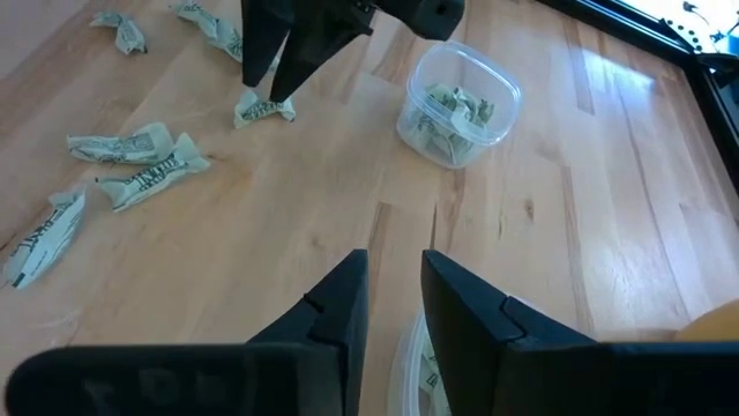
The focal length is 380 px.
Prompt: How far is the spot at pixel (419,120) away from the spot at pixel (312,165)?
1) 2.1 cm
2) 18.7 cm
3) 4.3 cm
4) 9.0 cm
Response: 4

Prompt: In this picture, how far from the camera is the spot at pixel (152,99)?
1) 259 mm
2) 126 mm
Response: 1

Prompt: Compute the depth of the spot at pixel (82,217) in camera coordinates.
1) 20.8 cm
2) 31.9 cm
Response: 1

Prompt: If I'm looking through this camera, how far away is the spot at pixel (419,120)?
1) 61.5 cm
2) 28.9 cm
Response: 2

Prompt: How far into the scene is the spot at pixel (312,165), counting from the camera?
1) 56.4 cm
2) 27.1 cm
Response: 2

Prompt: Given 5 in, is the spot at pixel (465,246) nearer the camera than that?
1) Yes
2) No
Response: 2

